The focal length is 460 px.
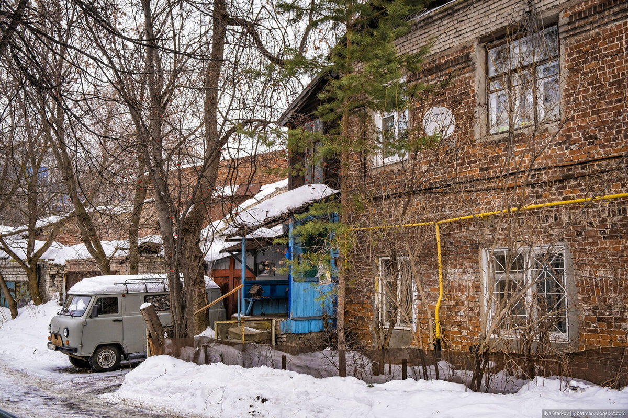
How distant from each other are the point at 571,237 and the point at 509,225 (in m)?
1.83

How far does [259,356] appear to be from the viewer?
8.03 metres

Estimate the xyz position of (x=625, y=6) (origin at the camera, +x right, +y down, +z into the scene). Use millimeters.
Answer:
(4615, -3008, 6855)

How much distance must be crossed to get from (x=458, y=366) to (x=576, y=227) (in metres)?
2.93

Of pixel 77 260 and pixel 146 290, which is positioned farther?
pixel 77 260

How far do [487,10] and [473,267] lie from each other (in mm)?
4815

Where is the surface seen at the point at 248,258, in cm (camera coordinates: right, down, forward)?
(-237, 182, 1680)

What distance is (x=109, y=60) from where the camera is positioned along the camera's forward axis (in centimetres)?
531

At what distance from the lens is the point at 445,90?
9.15 m

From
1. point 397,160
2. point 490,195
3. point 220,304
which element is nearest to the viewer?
point 490,195

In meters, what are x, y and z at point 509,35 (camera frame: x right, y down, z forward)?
(3.47, -3.07, 8.18)

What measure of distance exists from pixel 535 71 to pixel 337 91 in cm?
306

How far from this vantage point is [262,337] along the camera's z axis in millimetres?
10438

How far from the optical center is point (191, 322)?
9227 mm

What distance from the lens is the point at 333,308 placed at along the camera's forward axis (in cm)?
1054

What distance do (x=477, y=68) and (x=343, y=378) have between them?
6.10m

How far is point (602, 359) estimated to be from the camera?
540 cm

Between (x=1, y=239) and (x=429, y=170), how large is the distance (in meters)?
16.3

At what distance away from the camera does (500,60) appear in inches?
307

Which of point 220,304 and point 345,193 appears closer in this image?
point 345,193

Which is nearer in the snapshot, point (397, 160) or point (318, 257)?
point (318, 257)

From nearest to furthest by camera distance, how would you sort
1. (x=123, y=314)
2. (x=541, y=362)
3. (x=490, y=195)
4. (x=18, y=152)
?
1. (x=541, y=362)
2. (x=18, y=152)
3. (x=490, y=195)
4. (x=123, y=314)

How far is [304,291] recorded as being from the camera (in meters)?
10.4
